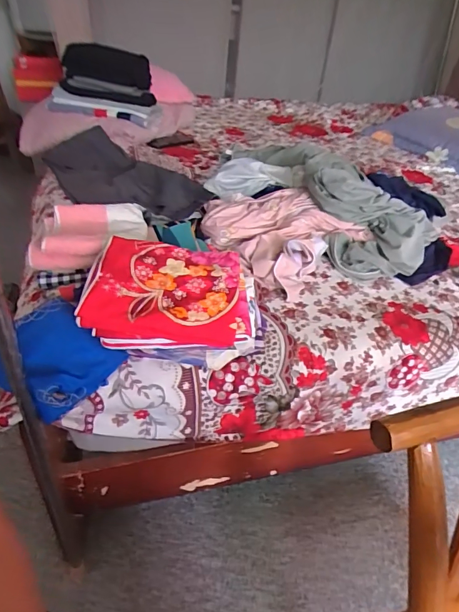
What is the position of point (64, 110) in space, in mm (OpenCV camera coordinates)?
(-493, -585, 1214)

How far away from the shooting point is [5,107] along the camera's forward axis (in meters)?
1.89

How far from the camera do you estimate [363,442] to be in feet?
2.76

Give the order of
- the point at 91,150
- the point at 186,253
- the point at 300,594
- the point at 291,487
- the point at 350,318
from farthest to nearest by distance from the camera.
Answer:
the point at 91,150
the point at 291,487
the point at 300,594
the point at 350,318
the point at 186,253

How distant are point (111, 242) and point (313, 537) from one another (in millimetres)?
750

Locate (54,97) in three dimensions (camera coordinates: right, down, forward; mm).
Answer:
(-520, -618, 1206)

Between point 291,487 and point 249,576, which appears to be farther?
point 291,487

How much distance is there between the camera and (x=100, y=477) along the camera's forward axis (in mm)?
682

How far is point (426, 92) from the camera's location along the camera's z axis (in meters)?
2.11

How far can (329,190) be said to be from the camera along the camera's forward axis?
85.2 centimetres

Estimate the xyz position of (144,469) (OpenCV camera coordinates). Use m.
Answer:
(-0.146, 0.281, 0.700)

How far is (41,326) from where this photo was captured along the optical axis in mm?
575

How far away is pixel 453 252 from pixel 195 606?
915mm

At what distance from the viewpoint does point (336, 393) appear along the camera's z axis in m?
0.70

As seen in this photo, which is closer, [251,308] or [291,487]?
[251,308]

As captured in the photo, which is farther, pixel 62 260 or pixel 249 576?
pixel 249 576

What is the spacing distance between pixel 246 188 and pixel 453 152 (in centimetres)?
85.8

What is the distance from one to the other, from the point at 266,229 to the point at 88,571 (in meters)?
0.77

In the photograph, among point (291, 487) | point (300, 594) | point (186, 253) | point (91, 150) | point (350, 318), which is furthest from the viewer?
point (91, 150)

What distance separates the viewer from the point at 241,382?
622 mm

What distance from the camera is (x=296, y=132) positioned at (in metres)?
1.54

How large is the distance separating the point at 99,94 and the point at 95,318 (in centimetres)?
92.2

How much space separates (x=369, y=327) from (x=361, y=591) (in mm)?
540
